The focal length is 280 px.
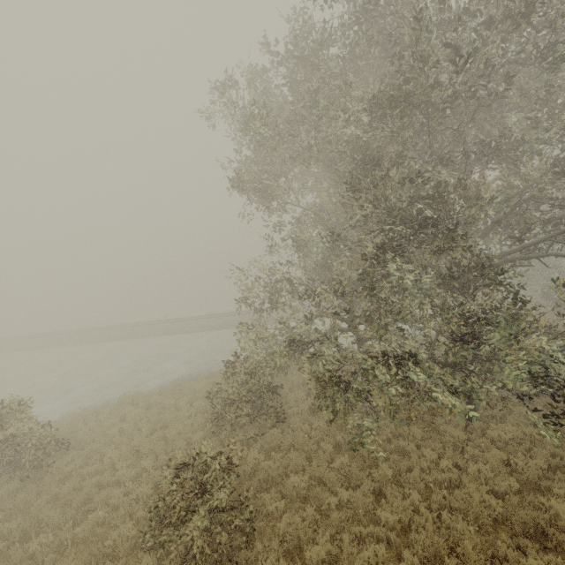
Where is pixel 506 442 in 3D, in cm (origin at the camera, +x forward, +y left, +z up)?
(917, -727, -520)

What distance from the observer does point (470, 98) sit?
20.7ft

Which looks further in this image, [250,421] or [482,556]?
[250,421]

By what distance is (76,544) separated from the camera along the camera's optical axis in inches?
310

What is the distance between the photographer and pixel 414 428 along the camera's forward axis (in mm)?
9977

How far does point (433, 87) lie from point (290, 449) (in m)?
11.9

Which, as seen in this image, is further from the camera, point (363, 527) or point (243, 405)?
point (243, 405)

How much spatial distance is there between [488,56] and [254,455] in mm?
12294

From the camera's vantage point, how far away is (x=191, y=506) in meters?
6.52

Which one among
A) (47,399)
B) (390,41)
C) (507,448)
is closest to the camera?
(390,41)

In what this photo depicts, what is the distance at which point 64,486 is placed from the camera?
31.4 feet

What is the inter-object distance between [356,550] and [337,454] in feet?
12.6

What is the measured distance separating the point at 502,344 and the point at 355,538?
608 centimetres

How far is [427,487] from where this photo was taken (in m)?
8.27

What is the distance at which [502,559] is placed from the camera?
6164 millimetres

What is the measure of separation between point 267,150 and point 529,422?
1340cm

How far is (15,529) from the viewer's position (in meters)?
8.39

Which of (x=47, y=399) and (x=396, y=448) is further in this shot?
(x=47, y=399)

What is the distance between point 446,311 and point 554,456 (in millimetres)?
6480

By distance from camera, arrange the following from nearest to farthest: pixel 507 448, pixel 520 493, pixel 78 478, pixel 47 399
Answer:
pixel 520 493
pixel 507 448
pixel 78 478
pixel 47 399

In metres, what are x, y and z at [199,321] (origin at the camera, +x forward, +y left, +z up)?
(32.31, 9.54, -4.49)

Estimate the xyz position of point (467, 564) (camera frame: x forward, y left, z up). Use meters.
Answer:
(5.90, -3.86, -5.89)
